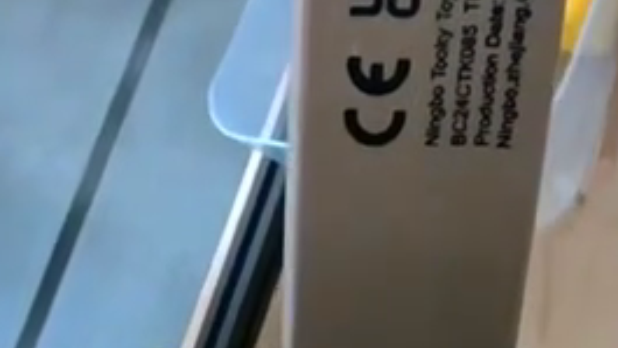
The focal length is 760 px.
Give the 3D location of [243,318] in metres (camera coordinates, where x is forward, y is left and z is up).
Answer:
(0.354, 0.031, -0.069)

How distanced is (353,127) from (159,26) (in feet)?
6.395

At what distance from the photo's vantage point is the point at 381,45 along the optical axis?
83 millimetres

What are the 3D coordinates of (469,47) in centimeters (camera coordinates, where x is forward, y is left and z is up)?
(8.3, -1.7, 1.3)

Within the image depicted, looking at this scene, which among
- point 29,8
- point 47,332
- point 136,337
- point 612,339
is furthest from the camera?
point 29,8

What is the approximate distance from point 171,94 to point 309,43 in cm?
177.9

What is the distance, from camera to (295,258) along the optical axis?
8.7 cm

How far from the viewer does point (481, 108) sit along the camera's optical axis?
8.4cm

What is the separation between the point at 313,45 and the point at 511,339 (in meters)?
0.042

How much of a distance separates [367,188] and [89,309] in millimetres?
1687

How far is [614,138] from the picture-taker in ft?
0.993

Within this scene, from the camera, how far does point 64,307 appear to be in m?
1.717

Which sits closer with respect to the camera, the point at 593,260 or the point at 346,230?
the point at 346,230

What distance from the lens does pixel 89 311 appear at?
1.666 metres

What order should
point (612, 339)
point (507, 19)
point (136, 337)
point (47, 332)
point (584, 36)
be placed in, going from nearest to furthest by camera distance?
1. point (507, 19)
2. point (612, 339)
3. point (584, 36)
4. point (136, 337)
5. point (47, 332)

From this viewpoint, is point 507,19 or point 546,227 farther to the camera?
point 546,227

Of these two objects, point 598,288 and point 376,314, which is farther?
point 598,288

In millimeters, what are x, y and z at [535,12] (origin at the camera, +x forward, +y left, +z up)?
(83, -24, 17)

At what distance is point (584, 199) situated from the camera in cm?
29.8

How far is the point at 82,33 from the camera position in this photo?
2.132 m

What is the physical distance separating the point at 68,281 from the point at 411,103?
1776 millimetres

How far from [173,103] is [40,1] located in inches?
31.30

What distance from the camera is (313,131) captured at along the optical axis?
0.277ft
